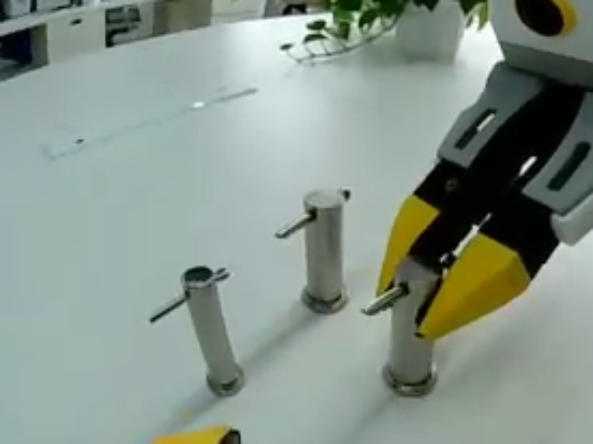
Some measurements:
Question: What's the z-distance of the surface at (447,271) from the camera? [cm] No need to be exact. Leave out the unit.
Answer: 17

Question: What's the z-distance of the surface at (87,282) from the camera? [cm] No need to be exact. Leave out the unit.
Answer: 28

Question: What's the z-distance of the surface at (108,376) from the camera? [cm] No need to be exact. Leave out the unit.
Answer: 21

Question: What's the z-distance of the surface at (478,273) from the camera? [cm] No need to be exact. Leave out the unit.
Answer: 16

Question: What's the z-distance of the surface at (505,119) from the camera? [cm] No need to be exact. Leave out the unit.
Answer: 18

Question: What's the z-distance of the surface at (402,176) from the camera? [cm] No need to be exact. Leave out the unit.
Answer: 38

